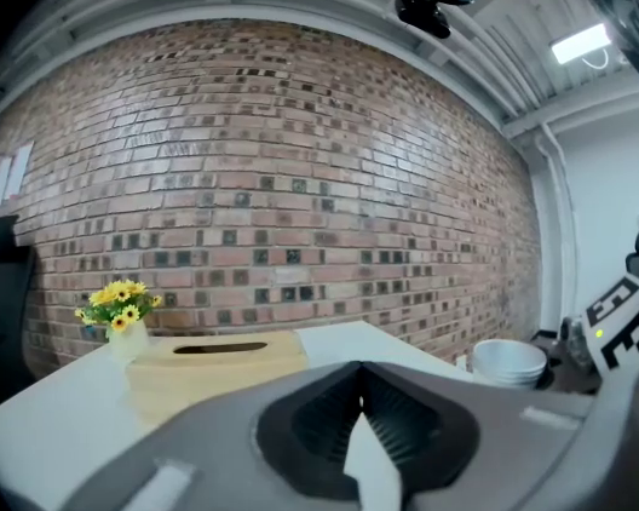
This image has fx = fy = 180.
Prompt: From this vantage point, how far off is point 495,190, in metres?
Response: 0.928

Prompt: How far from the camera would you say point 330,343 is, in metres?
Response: 0.409

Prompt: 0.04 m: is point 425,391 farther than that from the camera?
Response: Yes.

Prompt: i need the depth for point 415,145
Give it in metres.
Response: 0.739

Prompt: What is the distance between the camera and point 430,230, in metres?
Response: 0.713

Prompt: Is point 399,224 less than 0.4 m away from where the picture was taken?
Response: No.

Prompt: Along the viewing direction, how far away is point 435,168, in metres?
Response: 0.758

